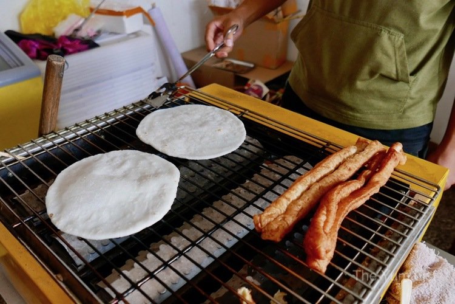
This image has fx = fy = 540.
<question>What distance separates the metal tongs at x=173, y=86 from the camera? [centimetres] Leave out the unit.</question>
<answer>106.2</answer>
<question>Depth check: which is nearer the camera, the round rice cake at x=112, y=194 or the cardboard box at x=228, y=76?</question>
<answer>round rice cake</answer>
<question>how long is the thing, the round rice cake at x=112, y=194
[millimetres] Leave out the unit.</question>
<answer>207</answer>
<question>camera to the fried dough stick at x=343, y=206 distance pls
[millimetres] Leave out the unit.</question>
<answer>771</answer>
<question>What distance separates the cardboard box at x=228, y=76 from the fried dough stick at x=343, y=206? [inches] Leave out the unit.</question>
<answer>53.6</answer>
